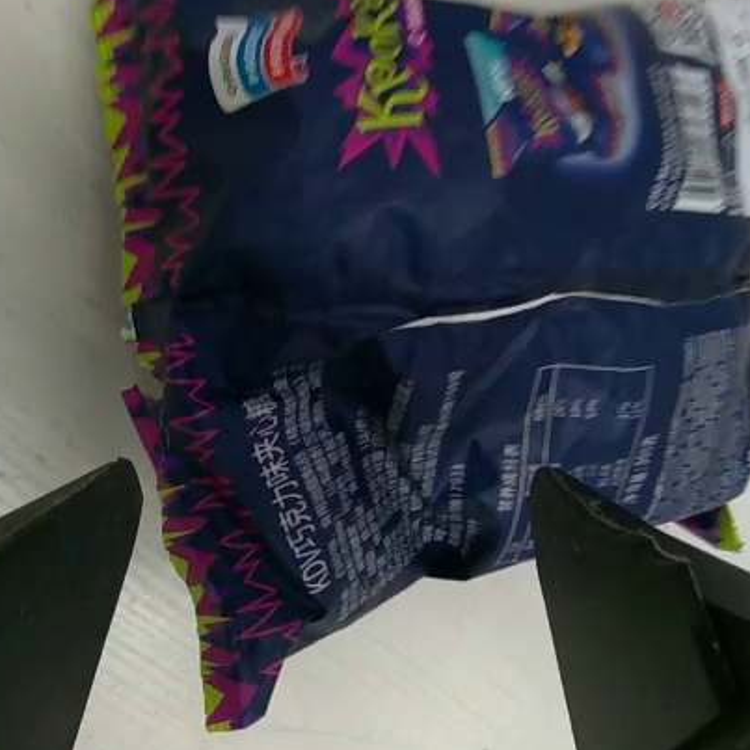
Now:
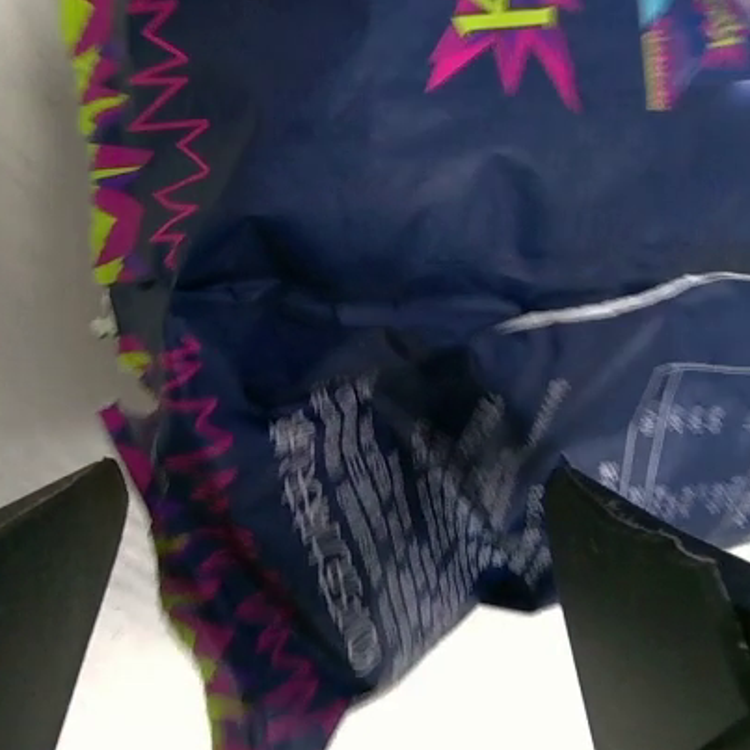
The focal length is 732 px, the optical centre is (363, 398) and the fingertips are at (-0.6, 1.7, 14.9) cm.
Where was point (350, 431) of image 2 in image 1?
[305, 411]
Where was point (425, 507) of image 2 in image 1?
[369, 479]
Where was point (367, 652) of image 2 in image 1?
[319, 581]
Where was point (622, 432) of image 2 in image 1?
[519, 420]
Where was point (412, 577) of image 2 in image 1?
[358, 532]
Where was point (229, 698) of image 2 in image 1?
[213, 616]
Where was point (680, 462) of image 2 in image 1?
[568, 445]
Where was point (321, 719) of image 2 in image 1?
[283, 631]
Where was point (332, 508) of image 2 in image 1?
[291, 469]
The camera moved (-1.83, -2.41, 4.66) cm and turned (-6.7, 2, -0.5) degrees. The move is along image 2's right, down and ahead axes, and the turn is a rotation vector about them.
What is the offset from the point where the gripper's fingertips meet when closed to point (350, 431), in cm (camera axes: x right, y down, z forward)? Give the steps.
In image 1: (305, 411)
Lens distortion: small
Corrected for the turn = (305, 411) rotated by (6.7, -2, 0.5) degrees = (279, 324)
Parallax in y = 324 - 431 = -107 px
Pixels from centre = 324 - 398 = -74 px
Depth = (focal length × move down - pixels from centre × move ahead) / parallax = (732 × (-2.41) - (-74) × 4.66) / (-107) = (-1764.12 - (-344.84)) / (-107) = -1419.28 / (-107) = 13.3 cm
Right of the camera = (x - centre x) × depth / focal length = (350 - 363) × 13.3 / 732 = -0.2 cm
Down from the camera = (y - centre y) × depth / focal length = (431 - 398) × 13.3 / 732 = 0.6 cm
Offset = (right, down, depth) - fingertips = (-0.2, 0.6, 13.3) - (-0.6, 1.7, 14.9) = (0.4, -1.1, -1.6) cm
Would closing now pinch that exact spot? no
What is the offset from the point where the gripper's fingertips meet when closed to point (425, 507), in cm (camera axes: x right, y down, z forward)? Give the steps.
In image 1: (369, 479)
Lens distortion: small
Corrected for the turn = (369, 479) rotated by (6.7, -2, 0.5) degrees = (343, 393)
Parallax in y = 393 - 507 = -114 px
Pixels from centre = 393 - 398 = -5 px
Depth = (focal length × move down - pixels from centre × move ahead) / parallax = (732 × (-2.41) - (-5) × 4.66) / (-114) = (-1764.12 - (-23.3)) / (-114) = -1740.82 / (-114) = 15.3 cm
Right of the camera = (x - centre x) × depth / focal length = (425 - 363) × 15.3 / 732 = 1.3 cm
Down from the camera = (y - centre y) × depth / focal length = (507 - 398) × 15.3 / 732 = 2.3 cm
Offset = (right, down, depth) - fingertips = (1.3, 2.3, 15.3) - (-0.6, 1.7, 14.9) = (1.9, 0.6, 0.4) cm
Would closing now pinch that exact spot? yes
